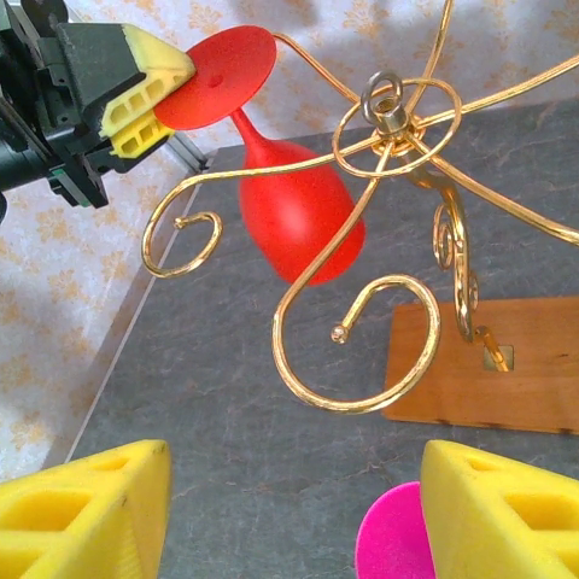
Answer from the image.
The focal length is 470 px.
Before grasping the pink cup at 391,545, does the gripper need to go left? no
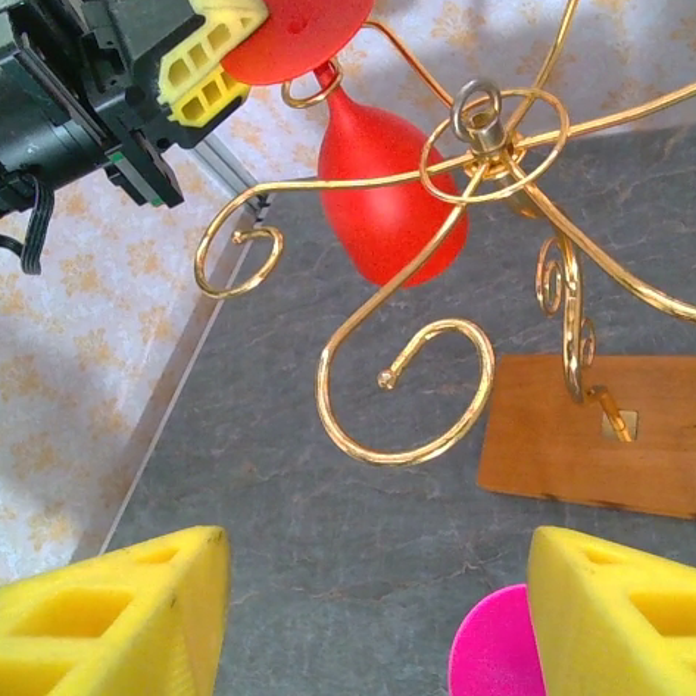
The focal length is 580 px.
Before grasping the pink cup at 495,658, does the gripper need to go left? no
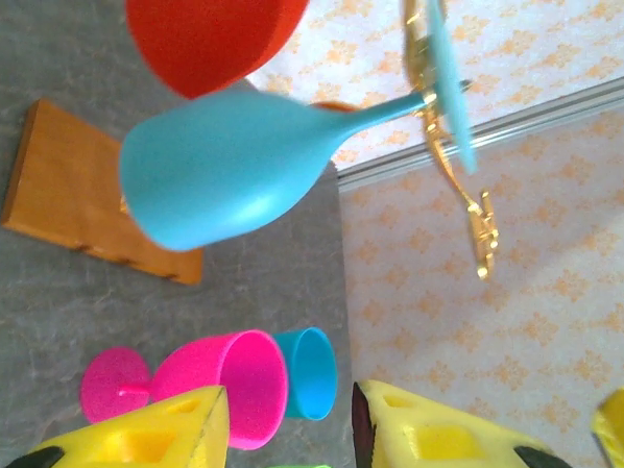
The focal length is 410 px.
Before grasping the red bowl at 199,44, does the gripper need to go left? yes
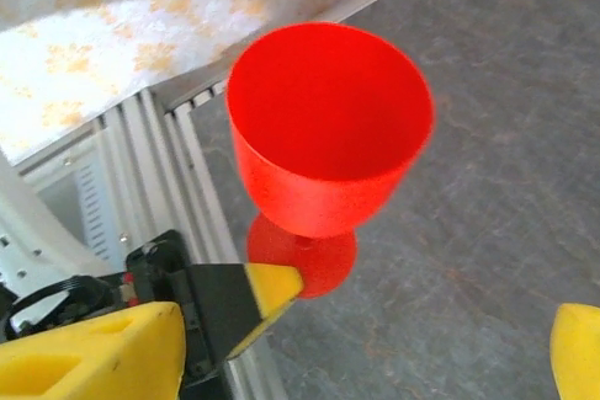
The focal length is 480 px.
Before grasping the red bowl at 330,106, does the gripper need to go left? yes
